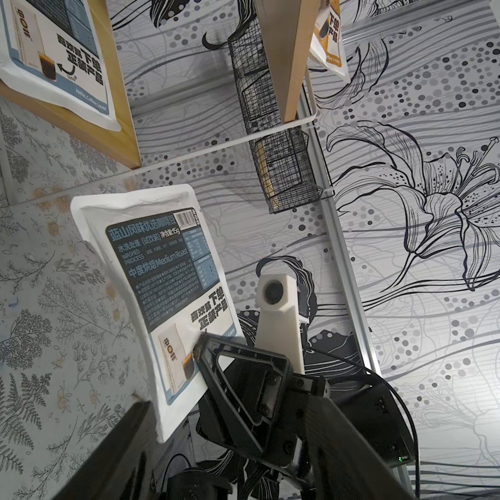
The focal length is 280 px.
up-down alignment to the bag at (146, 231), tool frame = Up by 2.0 cm
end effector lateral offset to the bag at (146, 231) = Left by 5.0 cm
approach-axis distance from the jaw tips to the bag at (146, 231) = 9.8 cm
